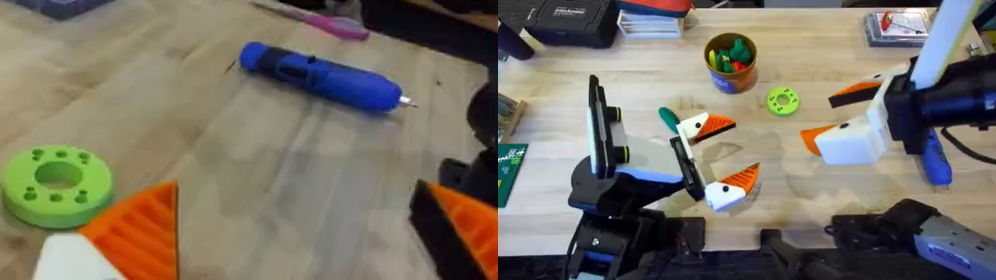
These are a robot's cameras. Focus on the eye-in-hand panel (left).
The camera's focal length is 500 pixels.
In the real world, how wide is the blue screwdriver seen at (321, 75)?
(A) 11mm
(B) 6mm
(C) 22mm
(D) 44mm
=> D
Please tell me the depth of the blue screwdriver seen at (321, 75) as seen from the camera.
(A) 257mm
(B) 401mm
(C) 627mm
=> C
I'm curious how long the blue screwdriver seen at (321, 75) is.
(A) 338mm
(B) 210mm
=> B
